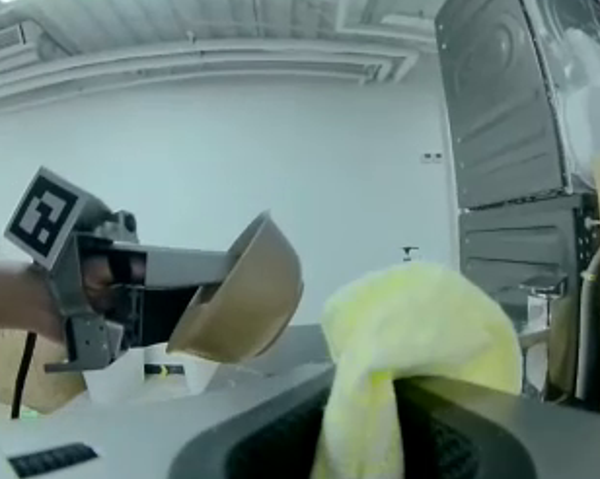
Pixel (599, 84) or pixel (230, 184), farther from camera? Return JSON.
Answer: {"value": "pixel (230, 184)"}
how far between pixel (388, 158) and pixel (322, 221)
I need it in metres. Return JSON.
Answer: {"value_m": 0.80}
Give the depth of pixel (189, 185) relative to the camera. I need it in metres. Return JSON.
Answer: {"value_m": 2.36}
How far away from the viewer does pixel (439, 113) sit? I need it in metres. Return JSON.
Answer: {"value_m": 2.40}
